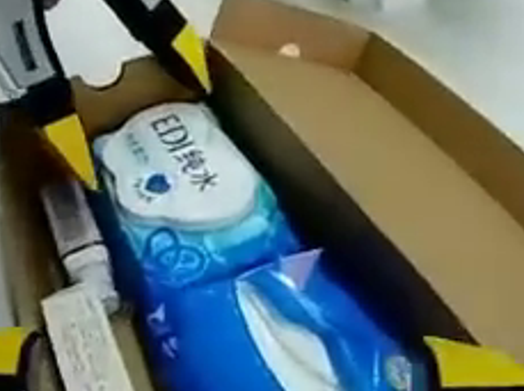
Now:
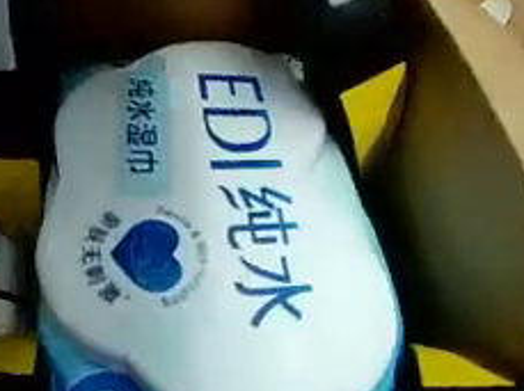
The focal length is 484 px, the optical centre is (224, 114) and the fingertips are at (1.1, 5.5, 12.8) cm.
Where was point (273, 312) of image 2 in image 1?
[206, 186]
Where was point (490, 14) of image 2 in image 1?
[285, 54]
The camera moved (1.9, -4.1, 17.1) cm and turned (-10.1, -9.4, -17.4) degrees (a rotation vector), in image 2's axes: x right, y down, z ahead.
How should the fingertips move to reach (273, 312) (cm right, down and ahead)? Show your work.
Match in image 1: (206, 186)
Lens distortion: large, but it has little effect on this depth
With the camera's turn undone = (206, 186) rotated by (10.1, 9.4, 17.4) degrees = (277, 105)
Shift in y = 105 - 312 = -207 px
Pixels from centre = 105 - 114 = -9 px
Depth = (focal length * move down - pixels from centre * move ahead) / shift = (484 * (-4.1) - (-9) * 17.1) / (-207) = (-1984.4 - (-153.9)) / (-207) = -1830.5 / (-207) = 8.8 cm
Right of the camera ≈ 0.9 cm
Down from the camera ≈ 3.9 cm
Offset = (right, down, depth) - fingertips = (0.9, 3.9, 8.8) - (1.1, 5.5, 12.8) = (-0.2, -1.6, -4.0) cm
Would the fingertips close on that exact spot? maybe
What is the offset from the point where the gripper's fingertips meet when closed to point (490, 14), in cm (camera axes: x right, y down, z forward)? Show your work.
Match in image 1: (285, 54)
Lens distortion: too large to triangulate
Depth ≈ 17.0 cm
Right of the camera ≈ 10.7 cm
Down from the camera ≈ -4.0 cm
Offset = (right, down, depth) - fingertips = (10.7, -4.0, 17.0) - (1.1, 5.5, 12.8) = (9.6, -9.5, 4.2) cm
Would the fingertips close on that exact spot? no
